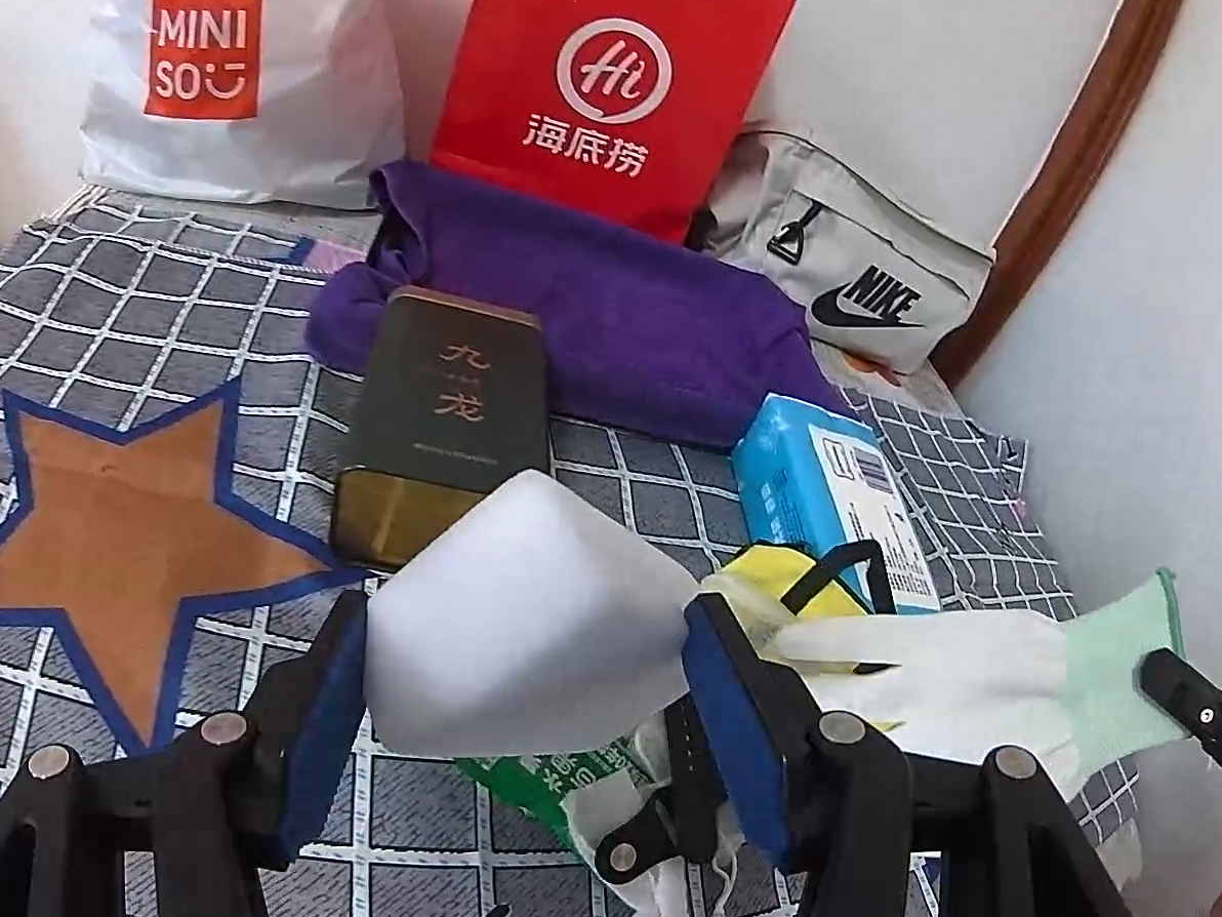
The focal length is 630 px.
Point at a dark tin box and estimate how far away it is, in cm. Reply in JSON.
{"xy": [437, 416], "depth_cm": 23.8}
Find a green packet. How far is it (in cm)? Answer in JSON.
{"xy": [553, 776], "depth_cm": 18.3}
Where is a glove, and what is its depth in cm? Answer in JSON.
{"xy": [930, 675], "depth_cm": 16.9}
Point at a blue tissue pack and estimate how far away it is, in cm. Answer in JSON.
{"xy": [838, 490], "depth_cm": 30.1}
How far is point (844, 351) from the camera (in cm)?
57.8
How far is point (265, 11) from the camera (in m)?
0.28
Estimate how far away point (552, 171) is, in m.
0.46
